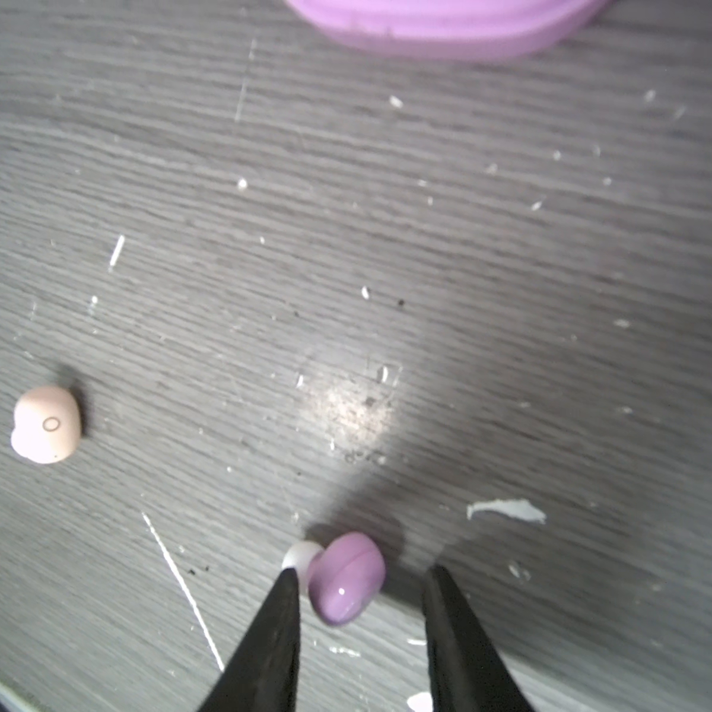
- Suppose the pale peach earbud located at [44, 425] and the lilac earbud located at [347, 577] switched positions. On which side of the lilac earbud located at [347, 577] would the pale peach earbud located at [44, 425] then be, left or right?
- right
- Were the pale peach earbud located at [44, 425] swapped with the lilac earbud located at [347, 577], would the pale peach earbud located at [44, 425] move toward the left side of the frame?
- no
